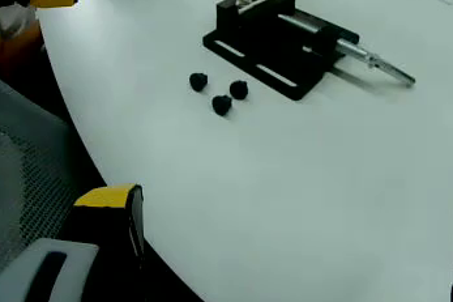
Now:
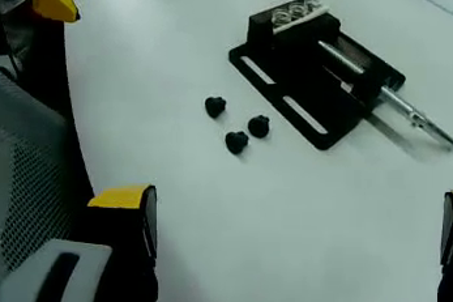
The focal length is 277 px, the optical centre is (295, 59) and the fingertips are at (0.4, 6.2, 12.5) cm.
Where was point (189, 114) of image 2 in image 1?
[176, 91]
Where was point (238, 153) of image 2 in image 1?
[224, 114]
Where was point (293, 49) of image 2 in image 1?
[257, 23]
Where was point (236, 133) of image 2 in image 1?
[221, 97]
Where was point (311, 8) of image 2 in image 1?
out of view
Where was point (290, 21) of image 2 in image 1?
[251, 2]
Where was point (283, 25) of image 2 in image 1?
[246, 6]
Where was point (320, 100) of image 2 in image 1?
[287, 61]
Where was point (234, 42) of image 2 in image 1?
[206, 30]
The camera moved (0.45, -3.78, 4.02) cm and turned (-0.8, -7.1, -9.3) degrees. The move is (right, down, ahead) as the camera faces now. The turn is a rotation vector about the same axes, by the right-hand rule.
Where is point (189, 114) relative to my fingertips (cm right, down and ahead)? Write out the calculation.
Match in image 1: (176, 91)
Lens distortion: small
With the camera's turn undone = (176, 91) rotated by (0.8, 7.1, 9.3) degrees = (212, 70)
Disparity in y = 70 - 114 = -44 px
Pixels from centre = 70 - 59 = 11 px
Depth = (focal length × move down - pixels from centre × move ahead) / disparity = (277 × (-3.78) - 11 × 4.02) / (-44) = (-1047.06 - 44.22) / (-44) = -1091.28 / (-44) = 24.8 cm
Right of the camera ≈ -10.1 cm
Down from the camera ≈ 5.3 cm
Offset = (right, down, depth) - fingertips = (-10.1, 5.3, 24.8) - (0.4, 6.2, 12.5) = (-10.5, -0.9, 12.3) cm
Is that point where the fingertips would close? no
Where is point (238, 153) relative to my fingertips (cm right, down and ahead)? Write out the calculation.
Match in image 1: (224, 114)
Lens distortion: too large to triangulate
Estimated depth ≈ 21.5 cm
Right of the camera ≈ -4.7 cm
Down from the camera ≈ 7.8 cm
Offset = (right, down, depth) - fingertips = (-4.7, 7.8, 21.5) - (0.4, 6.2, 12.5) = (-5.1, 1.6, 9.0) cm
Is that point where the fingertips would close? no
